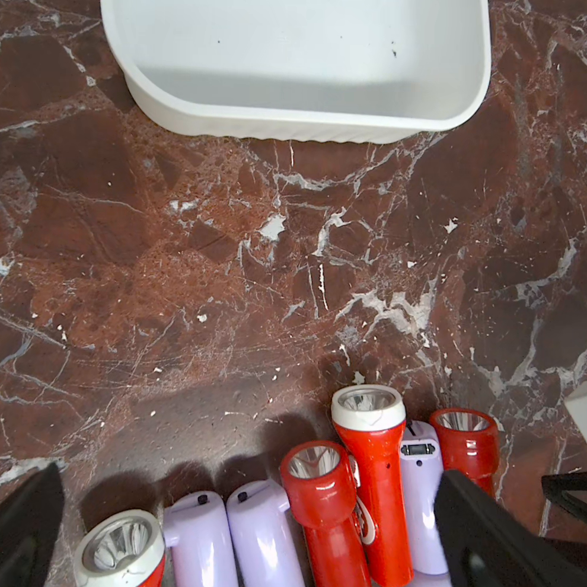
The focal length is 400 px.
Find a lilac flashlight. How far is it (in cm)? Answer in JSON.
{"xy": [255, 506], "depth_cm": 24.3}
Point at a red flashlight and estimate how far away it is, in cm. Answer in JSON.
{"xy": [370, 414], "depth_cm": 25.2}
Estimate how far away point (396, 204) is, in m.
0.317
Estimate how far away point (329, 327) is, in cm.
29.5
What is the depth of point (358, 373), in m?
0.301
